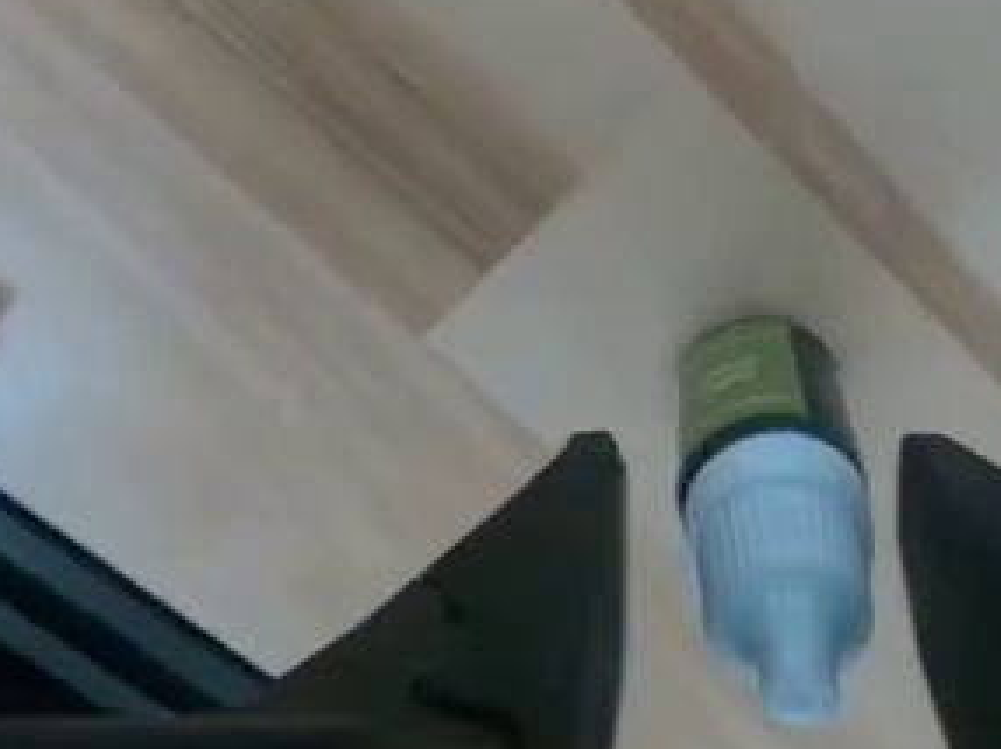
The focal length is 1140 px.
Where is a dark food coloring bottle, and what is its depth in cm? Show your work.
Position in the image: (771, 460)
Opposite edges: (687, 539), (866, 504)
Apparent span = sqrt((866 - 687)^2 + (539 - 504)^2) = 182 px
Real span ≈ 1.7 cm
Distance from the camera = focal length * real span / apparent span = 1140 * 1.7 / 182 = 10.6 cm
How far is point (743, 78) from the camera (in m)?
0.115
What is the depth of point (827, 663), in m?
0.091
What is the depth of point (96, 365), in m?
0.131
